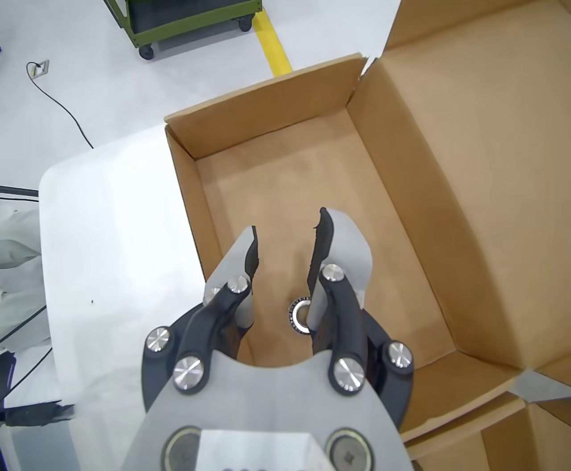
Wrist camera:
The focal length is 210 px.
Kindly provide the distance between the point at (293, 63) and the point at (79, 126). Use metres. 1.076
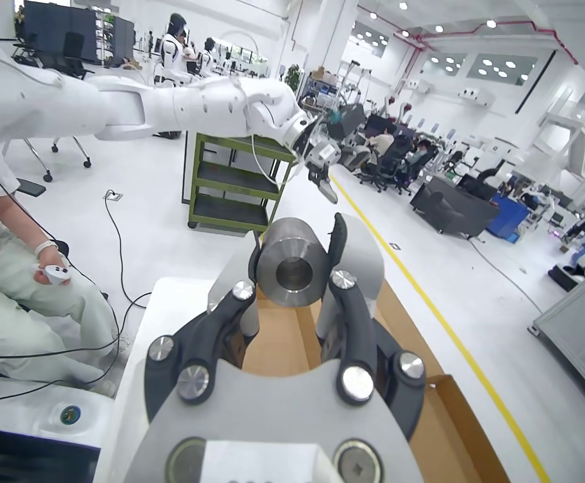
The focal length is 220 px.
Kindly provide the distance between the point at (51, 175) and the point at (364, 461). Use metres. 2.640
